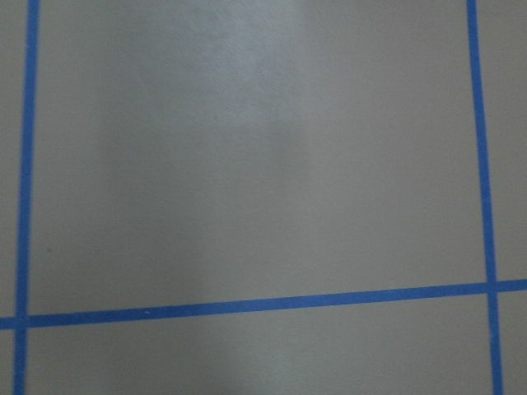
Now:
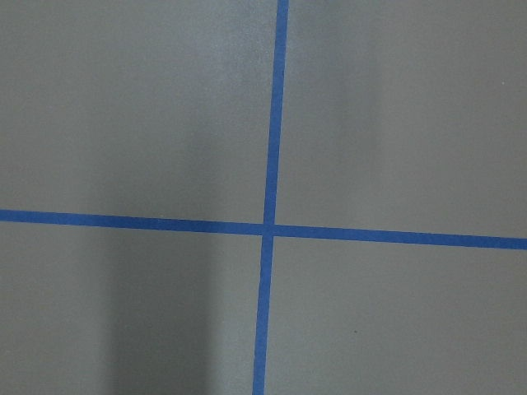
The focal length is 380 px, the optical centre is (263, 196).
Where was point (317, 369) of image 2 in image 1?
out of view
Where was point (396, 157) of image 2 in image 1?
out of view
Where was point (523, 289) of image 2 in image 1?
out of view
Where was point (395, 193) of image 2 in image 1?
out of view
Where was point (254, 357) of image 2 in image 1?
out of view
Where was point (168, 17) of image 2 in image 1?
[320, 66]
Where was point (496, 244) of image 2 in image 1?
out of view
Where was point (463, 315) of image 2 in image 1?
out of view
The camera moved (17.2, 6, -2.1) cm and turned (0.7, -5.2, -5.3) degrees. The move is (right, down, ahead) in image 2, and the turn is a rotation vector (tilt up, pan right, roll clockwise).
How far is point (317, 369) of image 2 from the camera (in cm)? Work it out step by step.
Same point in image 1: out of view, so can't triangulate
Estimated depth ≈ 32.9 cm
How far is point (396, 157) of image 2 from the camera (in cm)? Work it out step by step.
Same point in image 1: out of view, so can't triangulate
Estimated depth ≈ 33.7 cm
